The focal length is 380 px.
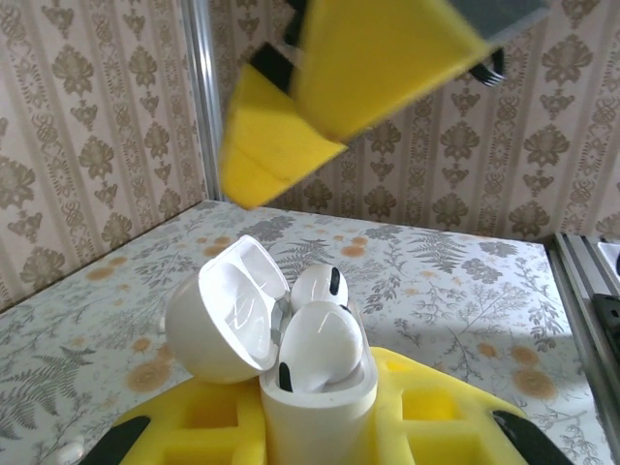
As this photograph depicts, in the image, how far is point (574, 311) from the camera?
1.586 feet

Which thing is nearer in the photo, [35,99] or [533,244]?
[35,99]

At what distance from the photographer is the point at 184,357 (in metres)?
0.061

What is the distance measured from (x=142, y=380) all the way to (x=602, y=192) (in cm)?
74.7

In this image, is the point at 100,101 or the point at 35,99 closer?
the point at 35,99

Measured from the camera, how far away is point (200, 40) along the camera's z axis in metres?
0.770

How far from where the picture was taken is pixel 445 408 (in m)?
0.068

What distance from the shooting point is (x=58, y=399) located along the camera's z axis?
376 millimetres

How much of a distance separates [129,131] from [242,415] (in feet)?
2.407

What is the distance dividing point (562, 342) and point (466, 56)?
18.42 inches

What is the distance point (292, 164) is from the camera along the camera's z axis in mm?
159

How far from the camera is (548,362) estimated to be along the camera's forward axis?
0.406m

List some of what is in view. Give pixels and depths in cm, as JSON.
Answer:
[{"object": "table", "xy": [465, 291], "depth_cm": 53.0}]

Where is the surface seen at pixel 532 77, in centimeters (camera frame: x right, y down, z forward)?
(35.6, -25.4, 60.8)

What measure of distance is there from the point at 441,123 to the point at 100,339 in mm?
636

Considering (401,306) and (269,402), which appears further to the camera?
(401,306)

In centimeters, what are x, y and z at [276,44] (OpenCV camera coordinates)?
(-7.3, -37.4, 74.3)

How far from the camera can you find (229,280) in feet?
0.237
